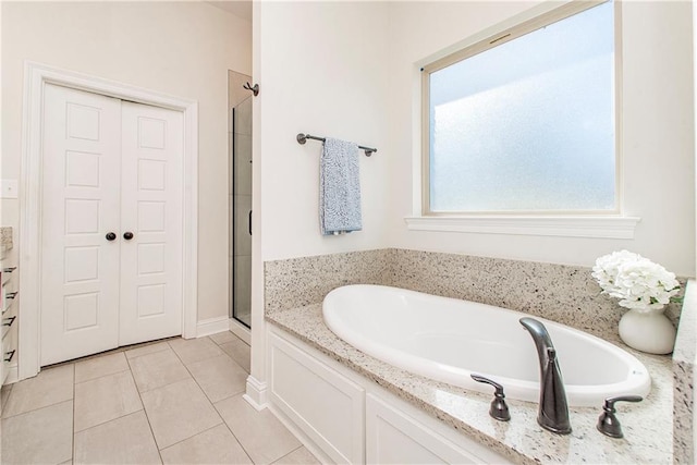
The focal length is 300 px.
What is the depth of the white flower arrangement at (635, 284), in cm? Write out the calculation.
Edge pixels: (594, 262), (671, 300)
True span ≈ 31.4 cm
Span in pixels = √((671 − 594)² + (300 − 262)²) = 86 px
Distance from the camera = focal length × true span ÷ span in pixels = 300 × 31.4 ÷ 86 = 109.5 cm
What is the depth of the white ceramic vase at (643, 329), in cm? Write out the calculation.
Edge pixels: (618, 332), (676, 332)
True span ≈ 21.9 cm
Span in pixels = 676 − 618 = 58 px
Distance from the camera = focal length × true span ÷ span in pixels = 300 × 21.9 ÷ 58 = 113.3 cm
